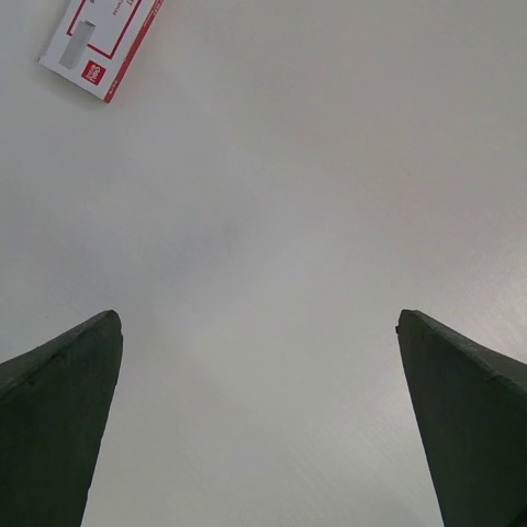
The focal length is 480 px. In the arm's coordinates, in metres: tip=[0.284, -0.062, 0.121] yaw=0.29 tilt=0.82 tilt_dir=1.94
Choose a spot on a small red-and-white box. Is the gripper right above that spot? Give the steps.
Small red-and-white box: pixel (102, 30)
Where the gripper would land: (277, 284)
Offset right in the picture: about -0.090 m
Offset up in the picture: about 0.134 m
Picture right, in the arm's axes = (cos(yaw), sin(yaw)) = (cos(0.29), sin(0.29)) = (0.958, 0.286)
Picture up, in the arm's axes = (-sin(yaw), cos(yaw)) = (-0.286, 0.958)
Move = offset right * picture right + offset up * picture up = -0.090 * (0.958, 0.286) + 0.134 * (-0.286, 0.958) = (-0.125, 0.103) m
New position = tip + move = (0.284, -0.062) + (-0.125, 0.103) = (0.159, 0.041) m
Length of the move = sqrt((-0.125)^2 + 0.103^2) = 0.162 m
Lined up (within 0.02 m)? 0.162 >= 0.02, so no
